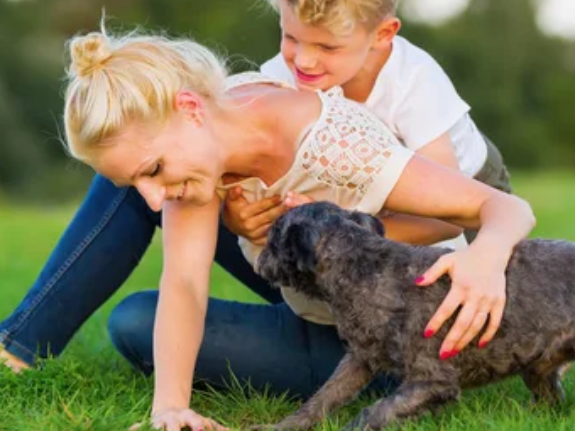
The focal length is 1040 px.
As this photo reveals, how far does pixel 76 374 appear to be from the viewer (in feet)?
15.2

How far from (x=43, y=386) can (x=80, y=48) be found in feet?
4.83

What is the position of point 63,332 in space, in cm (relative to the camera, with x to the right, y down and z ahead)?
(-108, 56, 502)

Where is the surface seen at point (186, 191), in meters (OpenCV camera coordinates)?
(-0.41, -0.10, 4.20)

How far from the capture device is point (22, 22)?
46169 millimetres

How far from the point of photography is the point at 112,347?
5.60m

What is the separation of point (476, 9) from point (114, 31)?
53561 mm

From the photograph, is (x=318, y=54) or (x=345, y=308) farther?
(x=318, y=54)

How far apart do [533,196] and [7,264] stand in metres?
13.6

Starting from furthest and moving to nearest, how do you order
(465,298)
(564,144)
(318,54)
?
(564,144) > (318,54) > (465,298)

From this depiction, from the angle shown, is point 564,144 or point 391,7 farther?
point 564,144

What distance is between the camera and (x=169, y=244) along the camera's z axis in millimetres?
4500

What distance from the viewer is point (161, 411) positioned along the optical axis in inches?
163

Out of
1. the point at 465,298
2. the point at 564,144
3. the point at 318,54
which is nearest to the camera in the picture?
the point at 465,298

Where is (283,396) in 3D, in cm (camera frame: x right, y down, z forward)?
(-2, 81, 471)

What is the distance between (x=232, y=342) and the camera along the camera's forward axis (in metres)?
4.76

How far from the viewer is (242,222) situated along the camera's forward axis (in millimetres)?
4448

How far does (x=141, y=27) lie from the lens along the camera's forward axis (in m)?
4.95

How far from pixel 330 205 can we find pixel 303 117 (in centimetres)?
40

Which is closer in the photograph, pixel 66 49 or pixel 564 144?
pixel 66 49

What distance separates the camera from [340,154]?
13.6ft

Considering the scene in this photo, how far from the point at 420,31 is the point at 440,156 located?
35.1 metres

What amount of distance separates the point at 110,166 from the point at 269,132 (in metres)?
0.68
